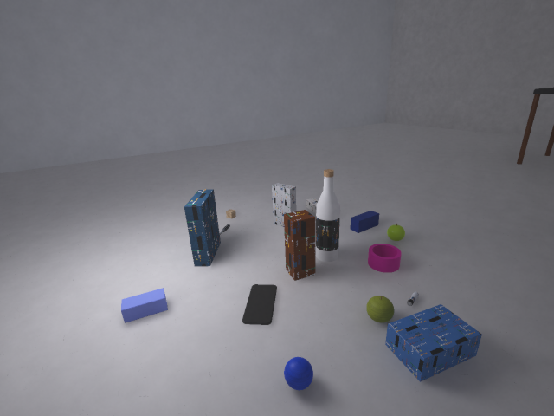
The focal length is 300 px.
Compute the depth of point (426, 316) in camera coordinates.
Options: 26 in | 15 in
26 in
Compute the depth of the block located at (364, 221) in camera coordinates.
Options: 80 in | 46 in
46 in
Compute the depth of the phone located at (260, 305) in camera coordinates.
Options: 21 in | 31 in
31 in
